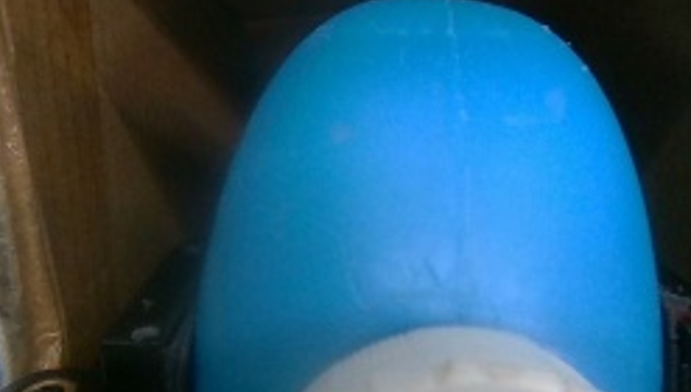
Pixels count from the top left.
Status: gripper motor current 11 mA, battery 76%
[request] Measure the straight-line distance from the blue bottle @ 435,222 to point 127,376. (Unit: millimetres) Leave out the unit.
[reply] 41
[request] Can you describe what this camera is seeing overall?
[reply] A smooth, rounded blue object that looks like a plastic bottle fills most of the view, with a whitish part at the bottom edge. Brown, wood-like surfaces and dark shadow surround it, and there are black parts low on either side.
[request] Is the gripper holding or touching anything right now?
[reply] It seems to be around the blue, bottle-like object, but contact isn't clear.
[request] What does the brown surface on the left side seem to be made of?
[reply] It looks like wood.
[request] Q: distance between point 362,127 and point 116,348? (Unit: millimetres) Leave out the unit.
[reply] 40
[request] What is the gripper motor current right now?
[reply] 11 mA
